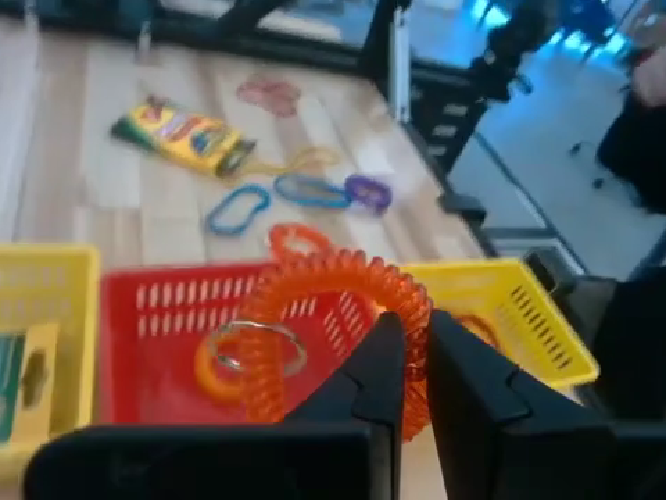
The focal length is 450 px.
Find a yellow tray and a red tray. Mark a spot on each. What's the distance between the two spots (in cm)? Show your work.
Yellow tray: at (489, 289), depth ≈ 38.8 cm
Red tray: at (168, 304), depth ≈ 27.2 cm
Offset in the image plane ≈ 22.3 cm
Depth offset = 38.8 - 27.2 = 11.6 cm
Distance = √(offset in the image plane² + depth offset²) = √(22.3² + 11.6²) = 25.1 cm
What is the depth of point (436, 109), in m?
0.756
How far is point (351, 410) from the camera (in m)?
0.061
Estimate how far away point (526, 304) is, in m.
0.371
